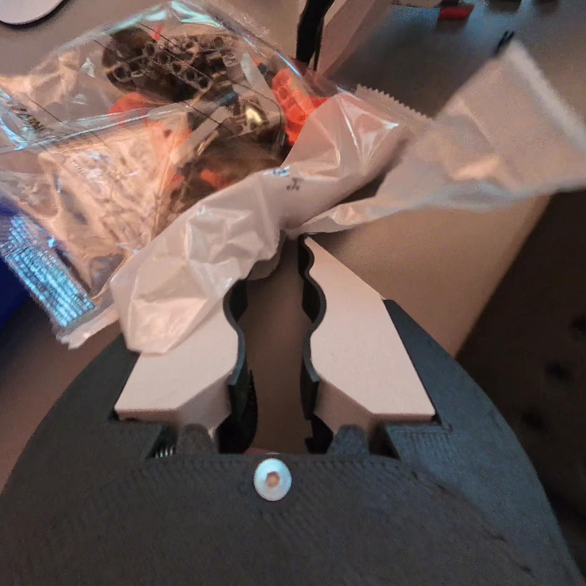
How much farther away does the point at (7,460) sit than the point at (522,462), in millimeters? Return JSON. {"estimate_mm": 84}
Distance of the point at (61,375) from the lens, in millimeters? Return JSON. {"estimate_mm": 151}
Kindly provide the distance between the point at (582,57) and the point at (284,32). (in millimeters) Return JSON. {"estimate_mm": 174}
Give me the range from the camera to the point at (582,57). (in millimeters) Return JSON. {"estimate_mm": 171}
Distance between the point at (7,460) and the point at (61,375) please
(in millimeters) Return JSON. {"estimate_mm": 45}
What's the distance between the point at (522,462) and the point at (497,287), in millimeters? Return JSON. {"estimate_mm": 111}
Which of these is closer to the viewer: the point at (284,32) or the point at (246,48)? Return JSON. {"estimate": "point at (246,48)"}
